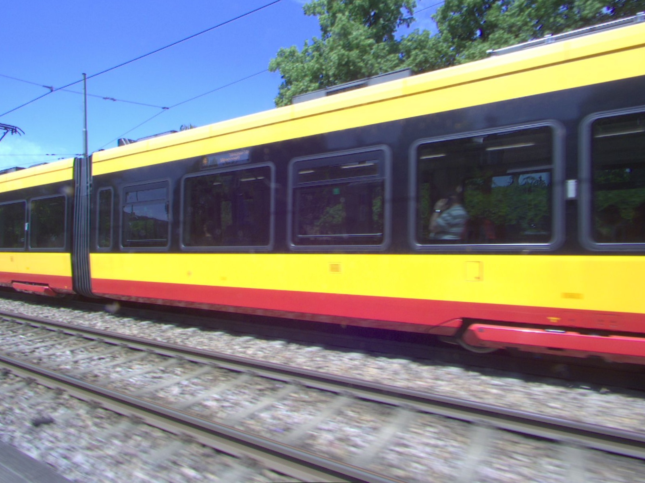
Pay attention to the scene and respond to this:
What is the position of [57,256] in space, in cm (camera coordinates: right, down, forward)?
(-616, 33, 902)

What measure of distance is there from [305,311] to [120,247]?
175 inches

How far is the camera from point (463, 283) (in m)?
4.47

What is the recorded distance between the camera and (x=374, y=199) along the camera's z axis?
736 centimetres

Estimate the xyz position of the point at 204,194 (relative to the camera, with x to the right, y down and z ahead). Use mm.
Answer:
(-1967, -757, 6550)

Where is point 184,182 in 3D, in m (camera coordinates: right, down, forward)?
(-2.40, -0.99, 6.82)

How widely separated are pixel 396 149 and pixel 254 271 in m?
2.70

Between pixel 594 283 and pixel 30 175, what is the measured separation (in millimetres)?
12020

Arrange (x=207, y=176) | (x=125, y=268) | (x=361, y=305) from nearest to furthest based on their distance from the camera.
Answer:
(x=361, y=305) → (x=207, y=176) → (x=125, y=268)

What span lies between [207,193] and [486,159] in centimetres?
458

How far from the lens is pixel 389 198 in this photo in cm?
734

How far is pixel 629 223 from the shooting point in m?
3.76

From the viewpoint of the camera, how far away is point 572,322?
3955 millimetres

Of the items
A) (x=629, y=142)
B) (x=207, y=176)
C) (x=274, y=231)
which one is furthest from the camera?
(x=274, y=231)

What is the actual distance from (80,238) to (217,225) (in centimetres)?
296

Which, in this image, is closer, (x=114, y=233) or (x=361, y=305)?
(x=361, y=305)

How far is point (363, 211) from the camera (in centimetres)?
706

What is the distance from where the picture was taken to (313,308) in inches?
216

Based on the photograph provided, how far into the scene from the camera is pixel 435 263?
15.1 feet

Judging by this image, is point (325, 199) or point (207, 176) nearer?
point (325, 199)

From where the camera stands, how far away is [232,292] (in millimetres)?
6259

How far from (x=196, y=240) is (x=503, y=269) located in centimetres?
458

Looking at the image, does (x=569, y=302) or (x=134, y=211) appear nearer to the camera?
(x=569, y=302)
